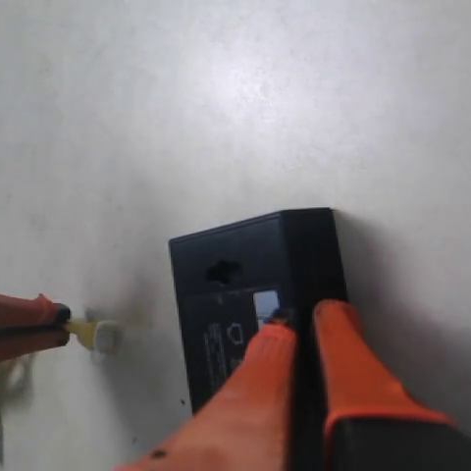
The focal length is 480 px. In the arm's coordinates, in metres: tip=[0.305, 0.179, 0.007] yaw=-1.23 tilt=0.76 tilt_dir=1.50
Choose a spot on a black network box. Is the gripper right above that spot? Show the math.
Black network box: pixel (221, 295)
Where the gripper would land: (361, 329)
Error right in the image ~ -0.026 m
Error up in the image ~ 0.010 m
Image right, in the arm's axes = (cos(yaw), sin(yaw)) = (cos(-1.23), sin(-1.23)) = (0.334, -0.942)
Image up, in the arm's axes = (-sin(yaw), cos(yaw)) = (0.942, 0.334)
Move = error right * image right + error up * image up = -0.026 * (0.334, -0.942) + 0.010 * (0.942, 0.334) = (0.001, 0.028) m
Target = tip + move = (0.305, 0.179) + (0.001, 0.028) = (0.306, 0.207) m
Length of the move = sqrt(0.001**2 + 0.028**2) = 0.028 m
Lined up (within 0.02 m)? 0.028 >= 0.02, so no
